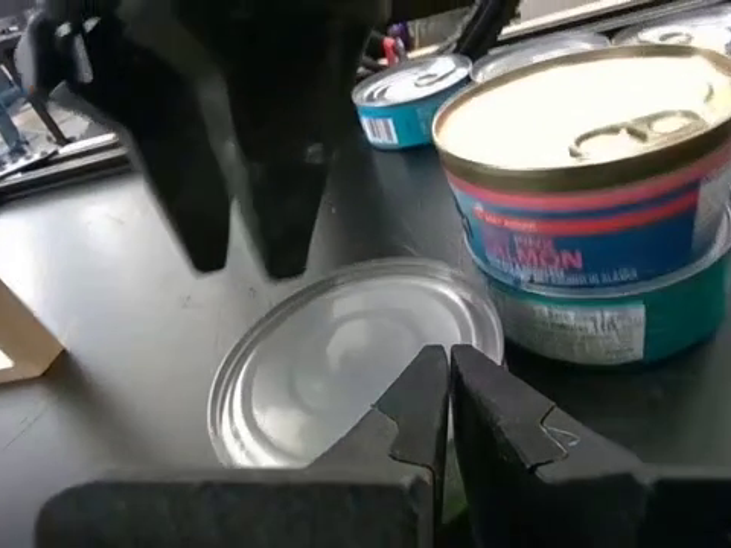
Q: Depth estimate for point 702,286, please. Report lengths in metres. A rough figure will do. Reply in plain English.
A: The camera sees point 702,286 at a depth of 0.13 m.
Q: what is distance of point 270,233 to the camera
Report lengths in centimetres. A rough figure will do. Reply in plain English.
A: The camera is separated from point 270,233 by 13 cm.
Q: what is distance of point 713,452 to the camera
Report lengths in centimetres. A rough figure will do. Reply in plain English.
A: Point 713,452 has a depth from the camera of 12 cm.
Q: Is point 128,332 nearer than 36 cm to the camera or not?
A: yes
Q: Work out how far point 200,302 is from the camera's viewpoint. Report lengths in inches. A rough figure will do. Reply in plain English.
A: Point 200,302 is at a depth of 10 in.
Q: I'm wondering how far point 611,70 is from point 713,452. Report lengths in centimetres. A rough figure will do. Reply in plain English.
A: In the real scene, point 713,452 and point 611,70 are separated by 11 cm, point to point.
